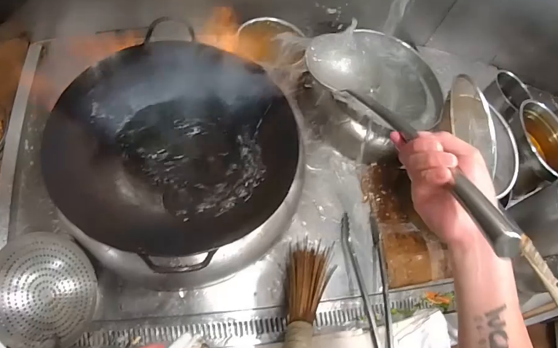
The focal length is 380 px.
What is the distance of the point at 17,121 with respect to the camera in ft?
2.375

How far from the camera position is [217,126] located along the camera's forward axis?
27.98 inches

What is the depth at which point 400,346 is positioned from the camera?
0.690 m

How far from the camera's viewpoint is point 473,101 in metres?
0.752

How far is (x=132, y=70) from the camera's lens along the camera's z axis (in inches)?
26.46

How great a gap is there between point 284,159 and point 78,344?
1.758 feet

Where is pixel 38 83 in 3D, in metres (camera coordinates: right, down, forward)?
(-0.587, -0.255, 0.793)

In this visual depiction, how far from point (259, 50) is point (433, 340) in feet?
2.437

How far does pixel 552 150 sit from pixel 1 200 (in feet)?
4.537

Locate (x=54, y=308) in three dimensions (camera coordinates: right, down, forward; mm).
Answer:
(-434, 247, 603)

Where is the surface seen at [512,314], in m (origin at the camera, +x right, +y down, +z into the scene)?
(0.242, 0.129, 0.312)

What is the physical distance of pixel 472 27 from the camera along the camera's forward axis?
1.059 metres

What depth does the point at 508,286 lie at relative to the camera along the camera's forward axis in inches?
12.54

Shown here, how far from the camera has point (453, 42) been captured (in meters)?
1.127

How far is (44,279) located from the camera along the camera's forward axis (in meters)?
0.612

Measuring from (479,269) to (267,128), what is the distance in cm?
47.2
